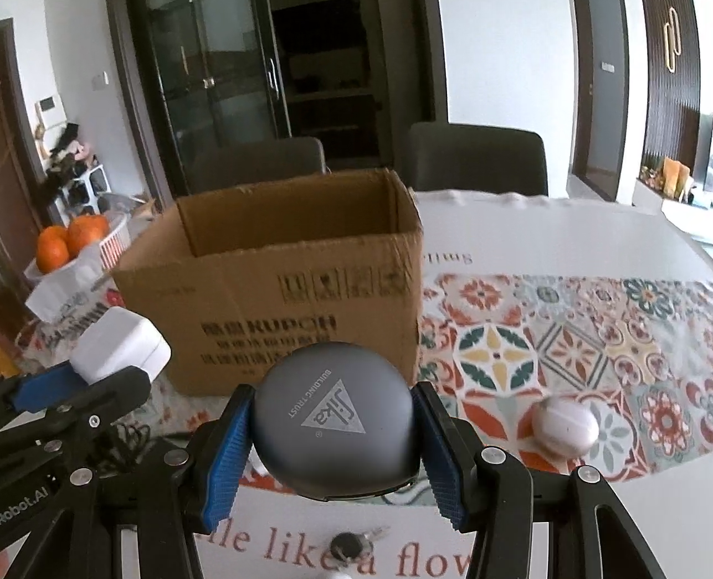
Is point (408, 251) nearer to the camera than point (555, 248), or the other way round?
point (408, 251)
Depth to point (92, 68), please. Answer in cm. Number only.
113.8
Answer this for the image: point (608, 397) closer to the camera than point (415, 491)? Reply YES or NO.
NO.
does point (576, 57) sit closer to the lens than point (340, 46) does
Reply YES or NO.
NO.
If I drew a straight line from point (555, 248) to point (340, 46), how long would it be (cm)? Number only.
157.0
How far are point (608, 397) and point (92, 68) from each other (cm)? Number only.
230.6
